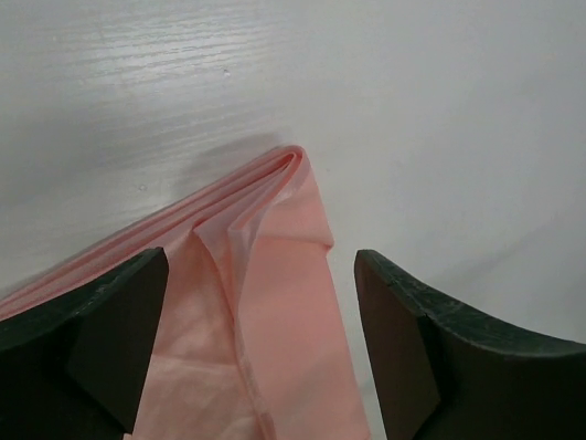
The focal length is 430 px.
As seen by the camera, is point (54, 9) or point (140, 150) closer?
point (54, 9)

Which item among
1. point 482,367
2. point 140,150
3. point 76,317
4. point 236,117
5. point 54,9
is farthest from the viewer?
point 236,117

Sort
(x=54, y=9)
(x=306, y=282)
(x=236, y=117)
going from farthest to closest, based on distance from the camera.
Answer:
1. (x=306, y=282)
2. (x=236, y=117)
3. (x=54, y=9)

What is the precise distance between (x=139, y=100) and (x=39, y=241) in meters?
0.072

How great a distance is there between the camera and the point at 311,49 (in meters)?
0.225

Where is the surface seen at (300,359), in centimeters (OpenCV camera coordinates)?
(0.5, 8.9, 28.0)

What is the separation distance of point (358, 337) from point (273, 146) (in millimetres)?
158

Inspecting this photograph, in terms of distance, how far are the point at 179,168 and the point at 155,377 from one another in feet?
0.358

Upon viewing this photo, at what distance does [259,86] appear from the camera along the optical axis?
213 mm

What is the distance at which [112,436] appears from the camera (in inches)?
4.08

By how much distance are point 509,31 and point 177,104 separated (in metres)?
0.262

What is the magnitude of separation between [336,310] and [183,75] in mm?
176

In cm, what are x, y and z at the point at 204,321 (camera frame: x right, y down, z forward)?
(-4.7, 5.4, 23.0)

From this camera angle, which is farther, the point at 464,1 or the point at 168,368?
the point at 464,1

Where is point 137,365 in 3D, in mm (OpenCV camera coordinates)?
(-44, 41, 122)

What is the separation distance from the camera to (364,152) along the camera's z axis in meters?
0.266

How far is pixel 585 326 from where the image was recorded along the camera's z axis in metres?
0.578

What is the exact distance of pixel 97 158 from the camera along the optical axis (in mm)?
178

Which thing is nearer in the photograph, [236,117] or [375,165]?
[236,117]

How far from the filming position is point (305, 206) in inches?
9.81

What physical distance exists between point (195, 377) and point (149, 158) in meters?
0.123

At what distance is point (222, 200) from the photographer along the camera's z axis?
21.6 cm

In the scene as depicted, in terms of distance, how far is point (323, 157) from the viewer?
24.8cm
